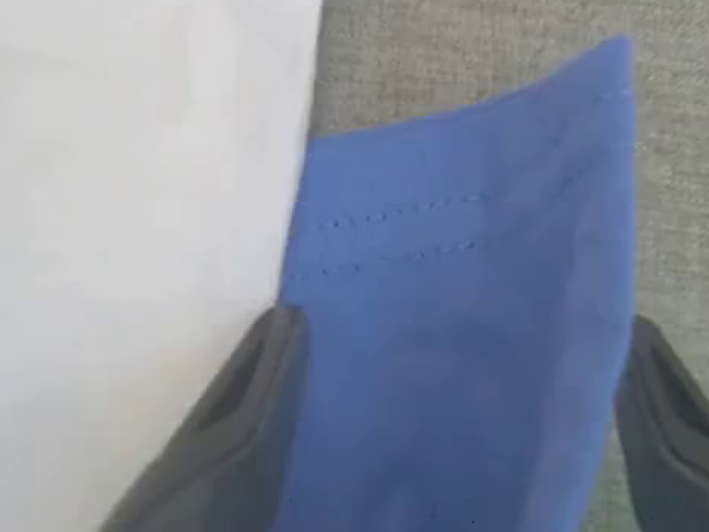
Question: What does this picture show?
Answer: It shows a close-up of blue stitched fabric between dark gripper fingers, with white fabric to the left and a grey-brown woven surface behind.

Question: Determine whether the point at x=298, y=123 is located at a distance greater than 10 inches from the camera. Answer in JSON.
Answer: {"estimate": false}

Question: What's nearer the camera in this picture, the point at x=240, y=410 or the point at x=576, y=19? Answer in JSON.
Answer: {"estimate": "point at x=240, y=410"}

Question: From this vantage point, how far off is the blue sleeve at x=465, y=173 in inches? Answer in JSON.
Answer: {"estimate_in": 4.2}

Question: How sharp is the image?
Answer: Soft and somewhat blurry

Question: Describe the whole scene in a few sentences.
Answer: A piece of blue fabric with two rows of stitching near its edge lies between two dark gripper fingers. White fabric fills the left side of the view, partly next to the blue piece. Behind them is a grey-brown surface with a woven texture.

